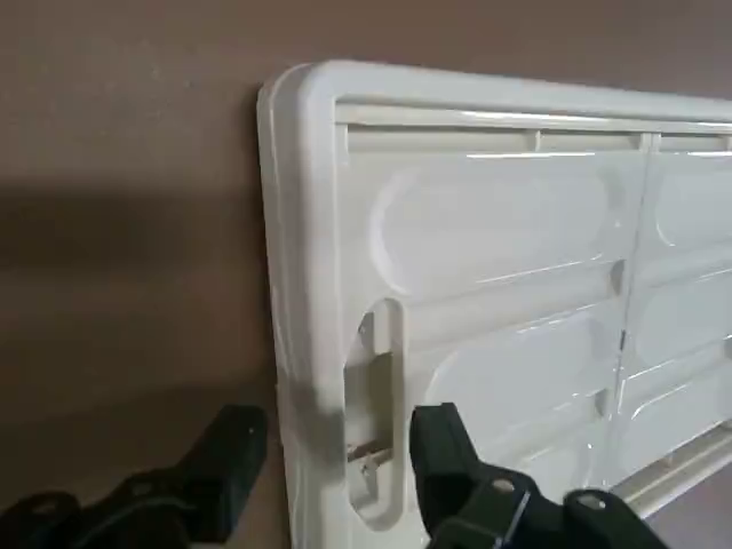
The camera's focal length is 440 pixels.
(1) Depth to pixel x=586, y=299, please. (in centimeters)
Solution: 24.6 centimeters
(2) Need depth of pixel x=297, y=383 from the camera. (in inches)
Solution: 6.6 inches
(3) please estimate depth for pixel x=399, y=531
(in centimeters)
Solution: 21.2 centimeters
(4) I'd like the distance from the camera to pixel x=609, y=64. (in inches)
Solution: 10.4 inches
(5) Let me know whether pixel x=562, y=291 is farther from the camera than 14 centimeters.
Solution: yes
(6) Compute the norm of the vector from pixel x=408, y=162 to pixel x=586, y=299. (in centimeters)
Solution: 14.3 centimeters
